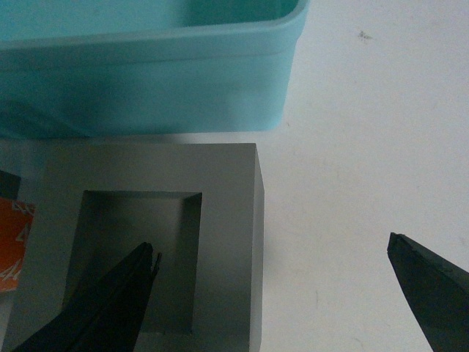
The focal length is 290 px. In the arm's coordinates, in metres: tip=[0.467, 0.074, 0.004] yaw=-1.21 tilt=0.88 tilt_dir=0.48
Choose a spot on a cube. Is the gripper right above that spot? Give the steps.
Cube: at (228, 221)
Spot straight below the gripper: (258, 246)
Offset right in the picture ~ -0.011 m
Offset up in the picture ~ 0.010 m
Picture right, in the arm's axes = (cos(yaw), sin(yaw)) = (cos(-1.21), sin(-1.21)) = (0.353, -0.936)
Picture up, in the arm's axes = (-sin(yaw), cos(yaw)) = (0.936, 0.353)
Move = offset right * picture right + offset up * picture up = -0.011 * (0.353, -0.936) + 0.010 * (0.936, 0.353) = (0.005, 0.014) m
Target = tip + move = (0.467, 0.074) + (0.005, 0.014) = (0.472, 0.088) m
Length of the move = sqrt(0.005**2 + 0.014**2) = 0.015 m
Lined up (within 0.02 m)? 0.015 < 0.02, so yes
